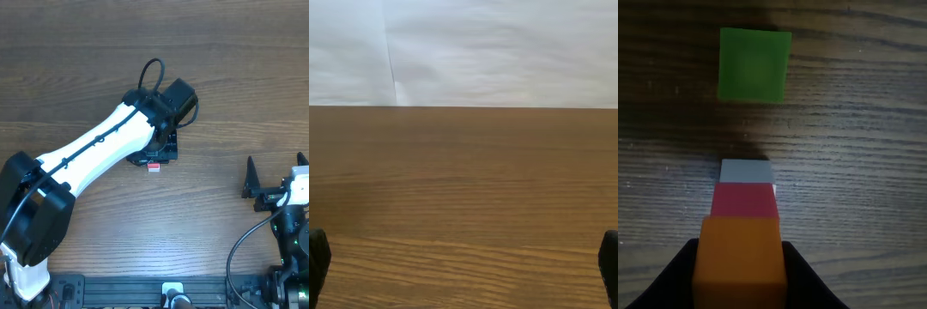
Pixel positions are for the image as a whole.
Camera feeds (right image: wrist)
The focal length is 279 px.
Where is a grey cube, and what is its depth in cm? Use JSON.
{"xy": [748, 170], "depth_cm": 13.7}
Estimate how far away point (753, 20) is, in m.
0.121
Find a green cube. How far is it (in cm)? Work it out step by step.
Location: (754, 63)
Edges: (751, 101), (755, 30)
Size in pixels = √((755 - 751)² + (101 - 30)²) = 71 px
Physical size ≈ 2.5 cm
Depth = focal length × physical size / size in pixels = 279 × 2.5 / 71 = 9.8 cm
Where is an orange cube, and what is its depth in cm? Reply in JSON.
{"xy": [739, 259], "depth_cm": 7.9}
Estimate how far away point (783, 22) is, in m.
0.122
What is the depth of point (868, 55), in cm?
12.7
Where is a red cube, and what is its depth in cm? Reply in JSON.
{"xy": [743, 202], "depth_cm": 11.0}
